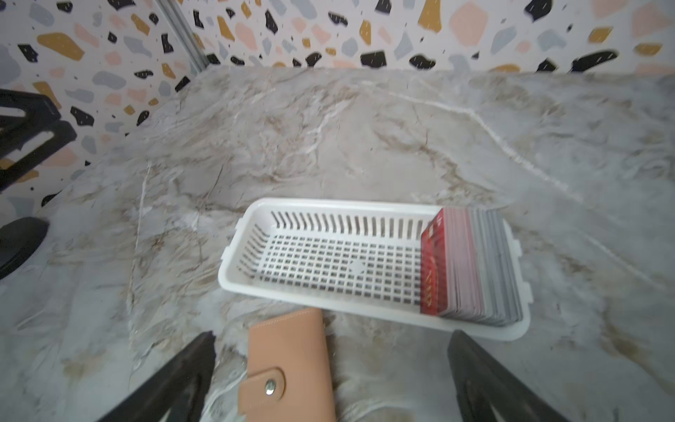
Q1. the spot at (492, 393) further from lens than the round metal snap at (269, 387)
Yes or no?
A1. No.

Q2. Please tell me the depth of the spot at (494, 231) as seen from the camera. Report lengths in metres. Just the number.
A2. 0.19

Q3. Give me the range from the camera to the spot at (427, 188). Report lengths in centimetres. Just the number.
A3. 29

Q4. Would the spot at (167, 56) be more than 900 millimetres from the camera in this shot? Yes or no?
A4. No.

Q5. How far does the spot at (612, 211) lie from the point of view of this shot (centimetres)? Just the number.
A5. 23

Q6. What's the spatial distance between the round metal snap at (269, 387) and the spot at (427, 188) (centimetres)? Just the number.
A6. 26

